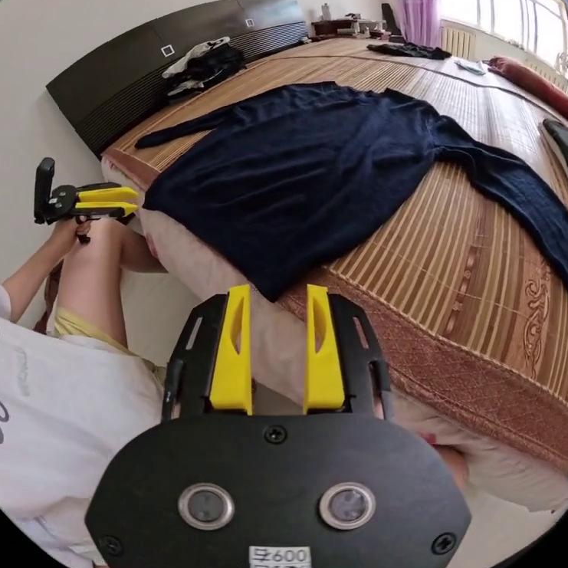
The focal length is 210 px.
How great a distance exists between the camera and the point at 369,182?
1.010 feet

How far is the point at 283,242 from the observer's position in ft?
0.958

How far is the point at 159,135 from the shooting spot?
593 mm

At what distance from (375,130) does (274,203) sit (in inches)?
11.87

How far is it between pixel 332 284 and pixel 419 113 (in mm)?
533

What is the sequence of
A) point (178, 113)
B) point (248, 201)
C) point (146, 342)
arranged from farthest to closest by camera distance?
point (146, 342) > point (178, 113) > point (248, 201)

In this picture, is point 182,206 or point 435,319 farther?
point 182,206

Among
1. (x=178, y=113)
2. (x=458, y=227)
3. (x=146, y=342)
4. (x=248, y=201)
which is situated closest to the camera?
(x=458, y=227)

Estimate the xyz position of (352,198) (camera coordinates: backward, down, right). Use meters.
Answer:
(-0.300, -0.127, 0.105)

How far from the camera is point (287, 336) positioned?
0.254m

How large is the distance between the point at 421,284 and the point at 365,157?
25.6cm

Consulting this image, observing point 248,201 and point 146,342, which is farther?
point 146,342

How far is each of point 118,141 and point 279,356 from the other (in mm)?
1491

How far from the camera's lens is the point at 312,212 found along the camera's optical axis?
30.3cm

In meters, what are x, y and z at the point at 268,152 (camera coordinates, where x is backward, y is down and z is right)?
(-0.390, -0.268, -0.031)

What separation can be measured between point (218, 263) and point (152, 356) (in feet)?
3.040

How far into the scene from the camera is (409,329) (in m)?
0.213

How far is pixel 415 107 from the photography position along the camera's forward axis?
0.383 m

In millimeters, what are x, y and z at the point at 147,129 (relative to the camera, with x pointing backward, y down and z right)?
(-732, -725, -660)

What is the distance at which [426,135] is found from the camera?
33.3cm

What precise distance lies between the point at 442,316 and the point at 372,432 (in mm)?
229

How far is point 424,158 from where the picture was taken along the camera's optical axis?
1.001 feet
